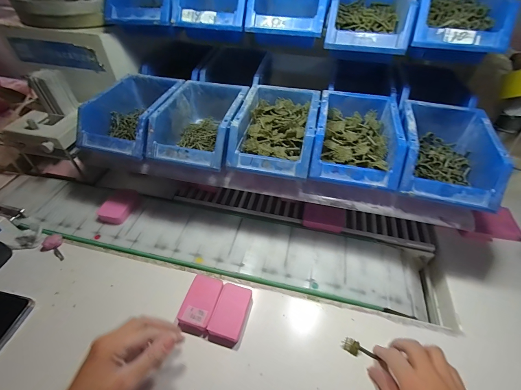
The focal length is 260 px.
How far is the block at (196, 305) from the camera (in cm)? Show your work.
Endpoints: (208, 276), (188, 333)
True size ~ 8.8 cm
Size in the image = sqrt((208 - 188)**2 + (333 - 276)**2) = 60 px
Depth = focal length * true size / size in the image = 260 * 8.8 / 60 = 38.1 cm
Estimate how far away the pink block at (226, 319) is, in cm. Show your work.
Endpoints: (239, 285), (219, 344)
True size ~ 8.8 cm
Size in the image = sqrt((239 - 219)**2 + (344 - 285)**2) = 62 px
Depth = focal length * true size / size in the image = 260 * 8.8 / 62 = 36.9 cm
